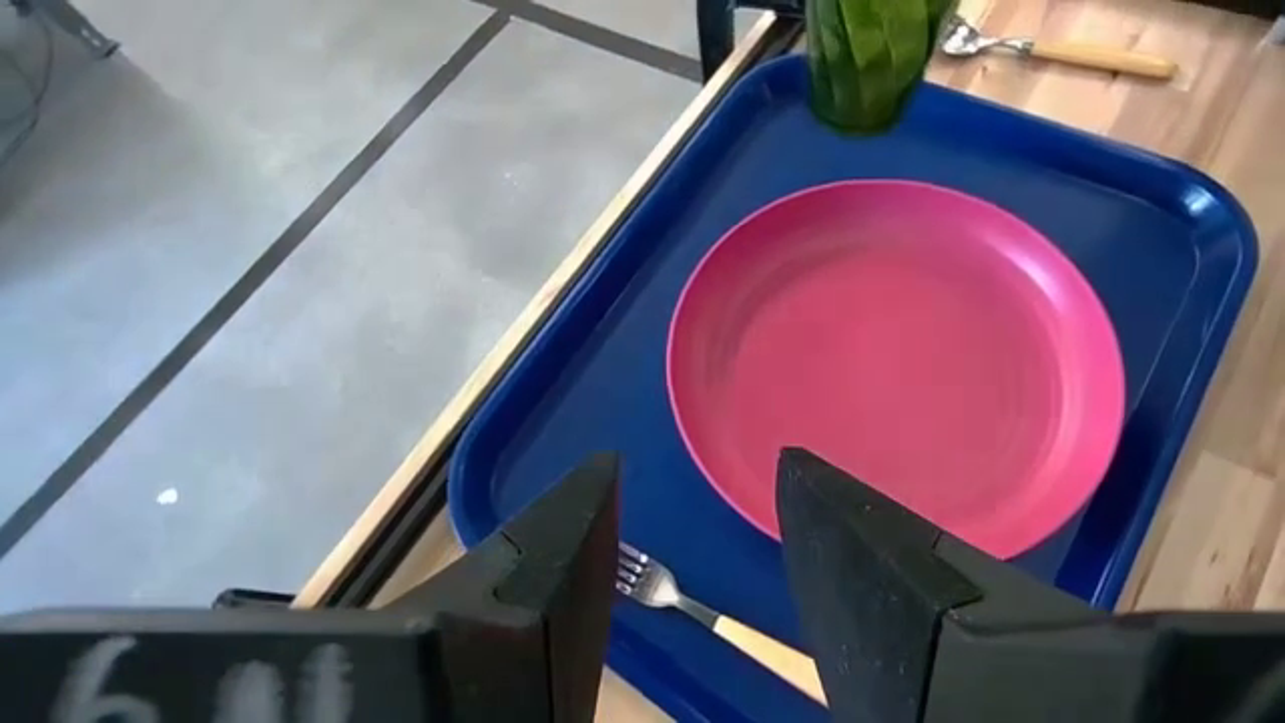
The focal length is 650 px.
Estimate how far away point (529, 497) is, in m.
0.417
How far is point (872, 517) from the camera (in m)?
0.079
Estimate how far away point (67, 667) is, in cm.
3.5
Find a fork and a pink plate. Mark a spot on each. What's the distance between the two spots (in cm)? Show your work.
Fork: pixel (645, 579), depth ≈ 37.8 cm
Pink plate: pixel (894, 338), depth ≈ 41.2 cm
Offset in the image plane ≈ 21.2 cm
Depth offset = 41.2 − 37.8 = 3.4 cm
Straight-line distance = √(offset in the image plane² + depth offset²) = √(21.2² + 3.4²) = 21.5 cm
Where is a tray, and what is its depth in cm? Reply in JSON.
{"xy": [1145, 221], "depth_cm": 42.7}
